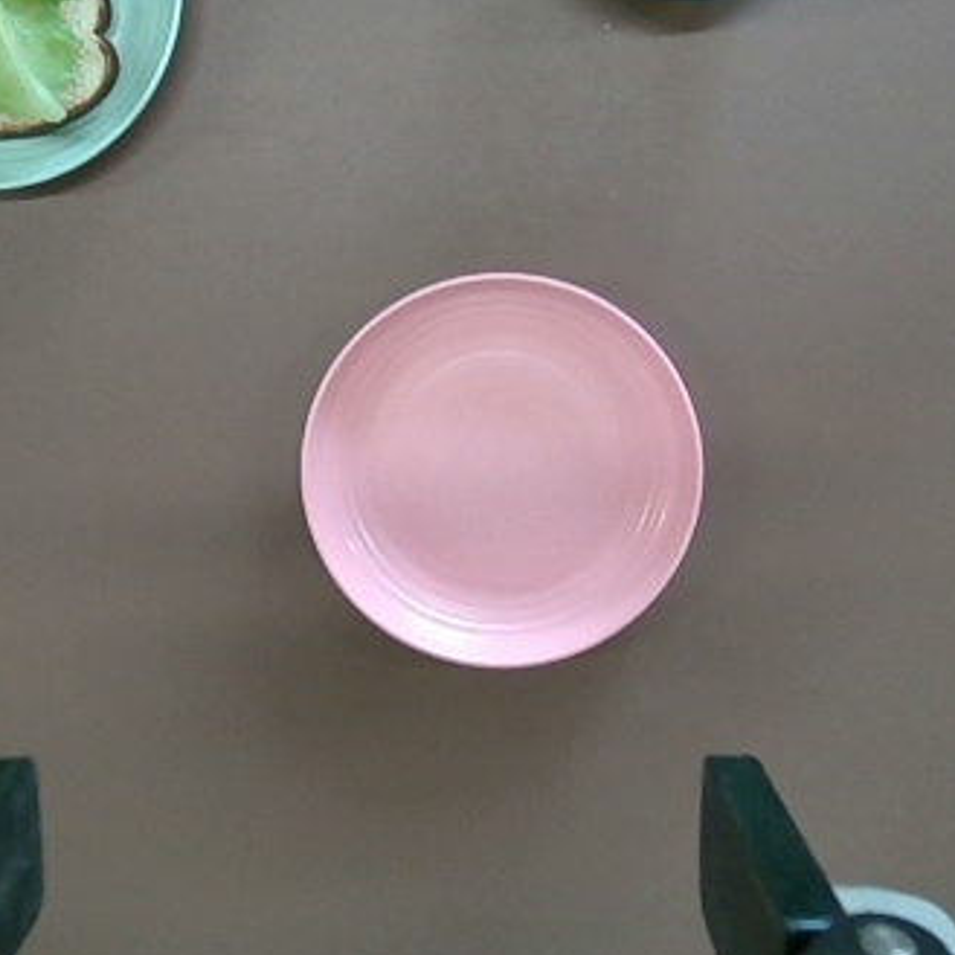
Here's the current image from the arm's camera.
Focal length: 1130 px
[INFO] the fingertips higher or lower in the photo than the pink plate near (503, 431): lower
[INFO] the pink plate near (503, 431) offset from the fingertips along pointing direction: 40.9 cm
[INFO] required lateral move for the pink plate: right
